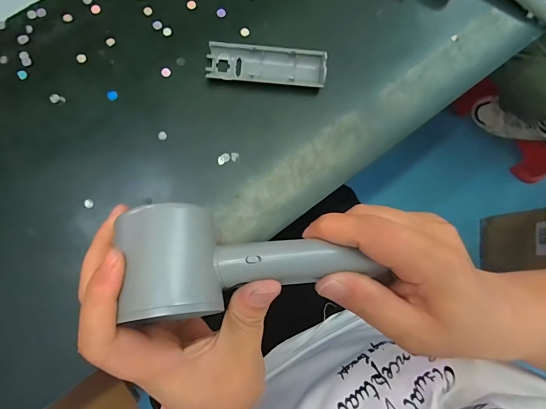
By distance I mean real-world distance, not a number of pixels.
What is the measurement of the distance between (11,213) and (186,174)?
14.6 centimetres

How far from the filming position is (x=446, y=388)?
11.39 inches

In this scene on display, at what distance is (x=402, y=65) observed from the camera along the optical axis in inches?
13.84

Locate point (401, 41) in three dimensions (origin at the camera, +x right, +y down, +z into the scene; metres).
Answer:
(0.124, -0.159, 0.358)

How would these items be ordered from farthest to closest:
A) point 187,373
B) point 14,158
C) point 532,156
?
point 532,156
point 14,158
point 187,373

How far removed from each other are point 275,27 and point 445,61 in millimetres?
164

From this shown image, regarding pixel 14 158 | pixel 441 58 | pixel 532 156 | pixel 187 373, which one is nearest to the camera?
pixel 187 373

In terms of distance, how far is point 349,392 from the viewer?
12.39 inches

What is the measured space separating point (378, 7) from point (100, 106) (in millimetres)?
281

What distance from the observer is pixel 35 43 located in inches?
12.14

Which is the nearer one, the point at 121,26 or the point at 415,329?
the point at 415,329

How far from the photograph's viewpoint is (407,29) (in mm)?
360

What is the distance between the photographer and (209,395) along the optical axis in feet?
0.61

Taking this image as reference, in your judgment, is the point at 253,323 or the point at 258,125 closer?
the point at 253,323

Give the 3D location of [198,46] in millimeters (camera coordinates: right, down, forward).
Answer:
(-69, -145, 323)

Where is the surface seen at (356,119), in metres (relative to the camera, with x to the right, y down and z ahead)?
(0.074, -0.077, 0.329)

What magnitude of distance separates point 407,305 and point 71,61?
33.1cm

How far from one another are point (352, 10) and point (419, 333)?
30.1cm

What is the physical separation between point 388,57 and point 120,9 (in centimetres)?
25.8

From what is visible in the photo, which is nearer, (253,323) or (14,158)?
(253,323)

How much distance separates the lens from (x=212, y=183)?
30.6 centimetres

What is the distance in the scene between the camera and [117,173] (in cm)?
29.9

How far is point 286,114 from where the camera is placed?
32.6 centimetres
